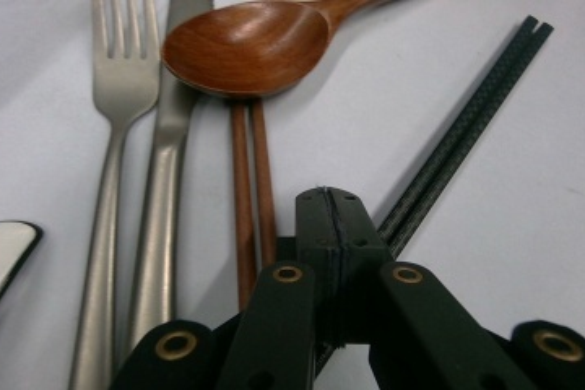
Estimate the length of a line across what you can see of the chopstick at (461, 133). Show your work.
True size ≈ 1.1 cm
Edges: (450, 125), (474, 142)
Size in pixels = √((474 - 450)² + (142 - 125)²) = 29 px
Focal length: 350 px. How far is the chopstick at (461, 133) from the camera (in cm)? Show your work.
Depth = focal length × true size / size in pixels = 350 × 1.1 / 29 = 13.3 cm
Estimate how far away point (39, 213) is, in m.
0.110
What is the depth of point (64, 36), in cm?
13.6
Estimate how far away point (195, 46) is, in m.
0.119
